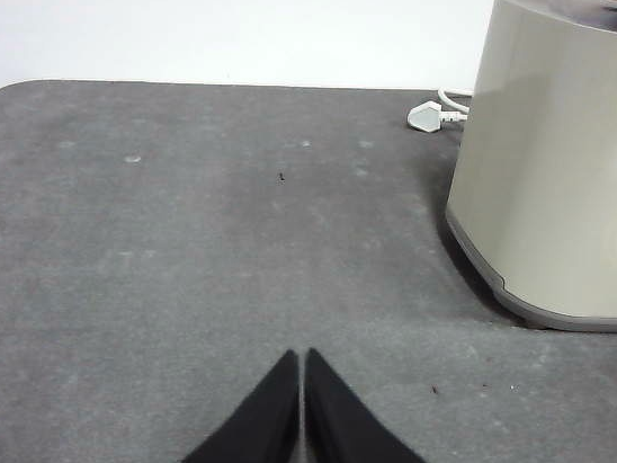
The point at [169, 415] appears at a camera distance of 25.0cm.
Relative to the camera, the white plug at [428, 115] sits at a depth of 59.6cm.
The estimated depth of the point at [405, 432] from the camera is 24.9cm.
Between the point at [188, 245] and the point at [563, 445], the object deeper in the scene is the point at [188, 245].
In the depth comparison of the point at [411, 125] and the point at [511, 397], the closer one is the point at [511, 397].
